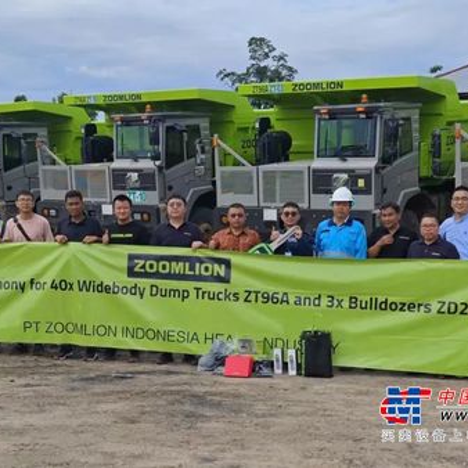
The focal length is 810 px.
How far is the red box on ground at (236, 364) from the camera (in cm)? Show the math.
Edge pixels: (223, 365), (253, 365)
Physical size ≈ 26.2 cm
Size in pixels = 253 − 223 = 30 px
Depth = focal length × physical size / size in pixels = 810 × 26.2 / 30 = 707.4 cm
